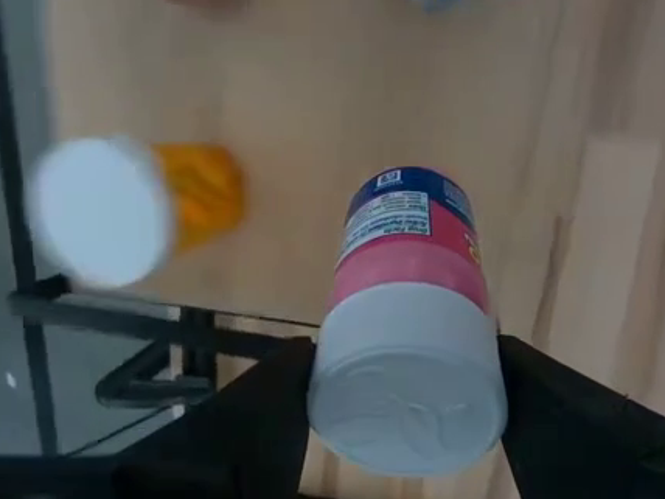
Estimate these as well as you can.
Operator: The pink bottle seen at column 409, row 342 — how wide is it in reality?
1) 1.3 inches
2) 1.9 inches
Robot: 1
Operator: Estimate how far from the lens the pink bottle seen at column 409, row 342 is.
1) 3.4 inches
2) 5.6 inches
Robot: 1
